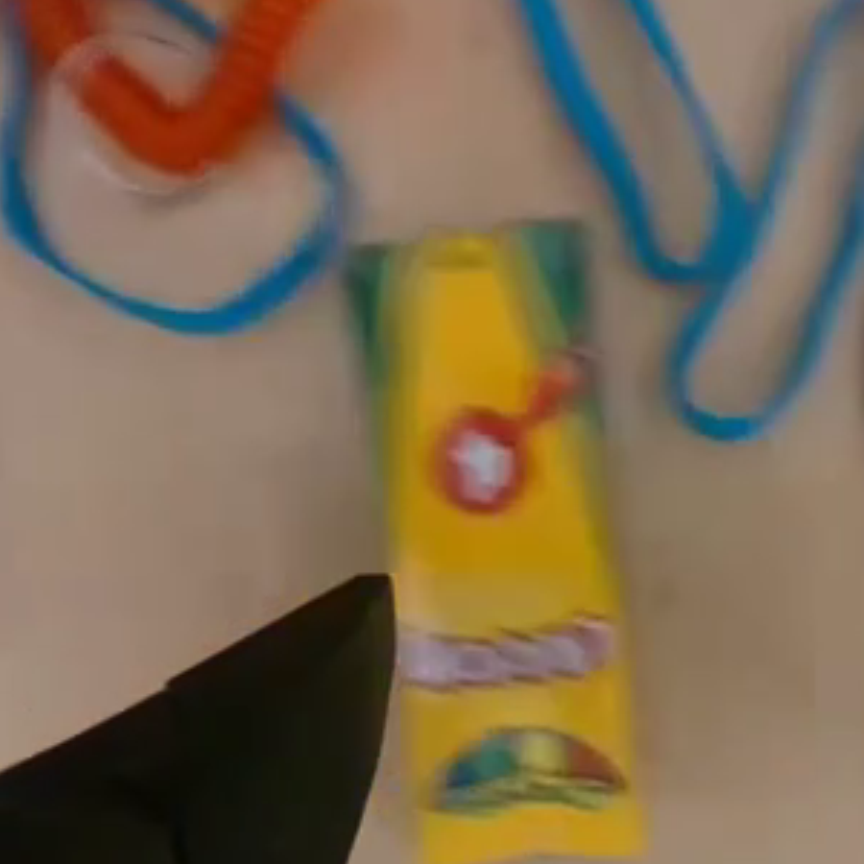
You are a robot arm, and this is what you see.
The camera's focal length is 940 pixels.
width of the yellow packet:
3 centimeters.
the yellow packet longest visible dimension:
9 centimeters.
